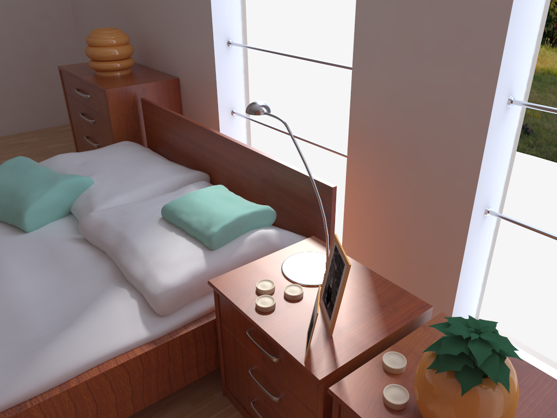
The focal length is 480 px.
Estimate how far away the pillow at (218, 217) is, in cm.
163.8
